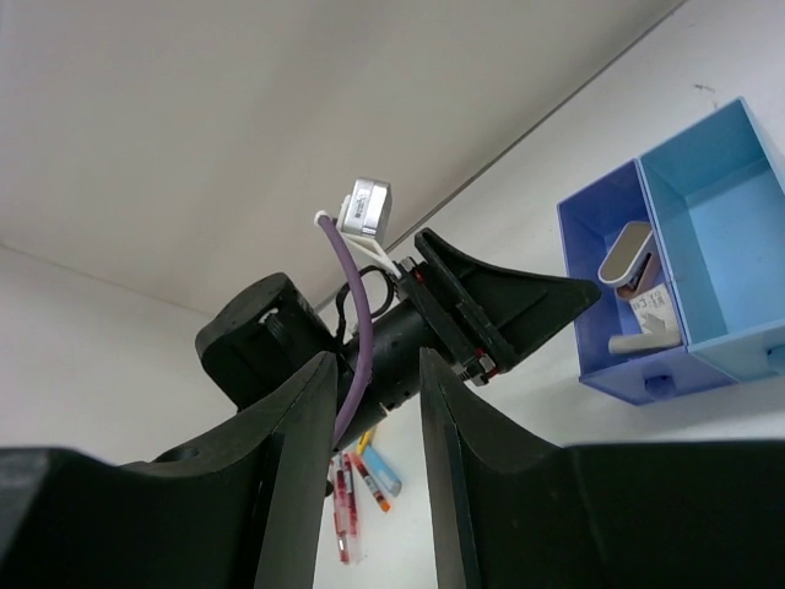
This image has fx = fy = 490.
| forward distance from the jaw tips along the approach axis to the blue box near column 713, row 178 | 9.2 inches. |
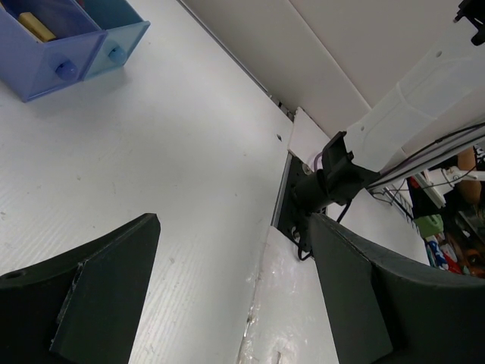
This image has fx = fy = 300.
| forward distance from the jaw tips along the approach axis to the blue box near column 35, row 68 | 6.3 inches. |
